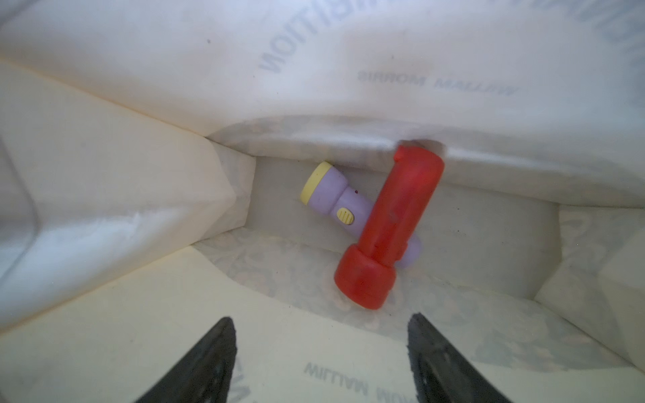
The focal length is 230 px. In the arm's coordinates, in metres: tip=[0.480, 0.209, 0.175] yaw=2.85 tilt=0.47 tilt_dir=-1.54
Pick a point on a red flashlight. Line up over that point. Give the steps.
Red flashlight: pixel (366, 274)
Going straight down, the gripper lands at: (340, 264)
Error right in the picture ≈ 0.021 m
Error up in the picture ≈ -0.003 m
Picture right, in the arm's axes = (cos(yaw), sin(yaw)) = (cos(2.85), sin(2.85)) = (-0.958, 0.287)
Picture up, in the arm's axes = (-sin(yaw), cos(yaw)) = (-0.287, -0.958)
Move = error right · picture right + error up · picture up = 0.021 · (-0.958, 0.287) + (-0.003) · (-0.287, -0.958) = (-0.019, 0.009) m
Target = tip + move = (0.480, 0.209) + (-0.019, 0.009) = (0.461, 0.218) m
Length of the move = √((-0.019)² + 0.009²) = 0.021 m
Lined up already (within 0.02 m)? 0.021 ≥ 0.02, so no
